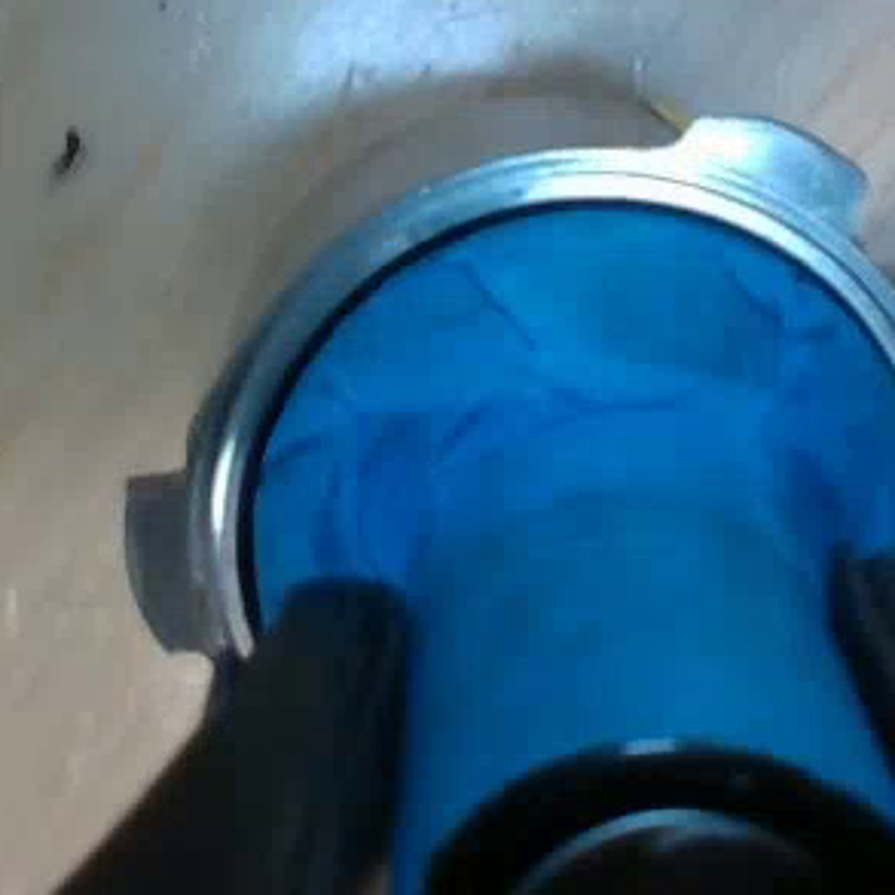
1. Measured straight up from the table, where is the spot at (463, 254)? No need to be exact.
It's 39 mm up.
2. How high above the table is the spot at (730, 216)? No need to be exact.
It's 42 mm up.
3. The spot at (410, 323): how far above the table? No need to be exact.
Its height is 42 mm.
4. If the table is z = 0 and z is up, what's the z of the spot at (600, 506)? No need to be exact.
Its height is 66 mm.
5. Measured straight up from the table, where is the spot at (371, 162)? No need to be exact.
Its height is 0 mm.
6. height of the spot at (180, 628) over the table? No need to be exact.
It's 31 mm up.
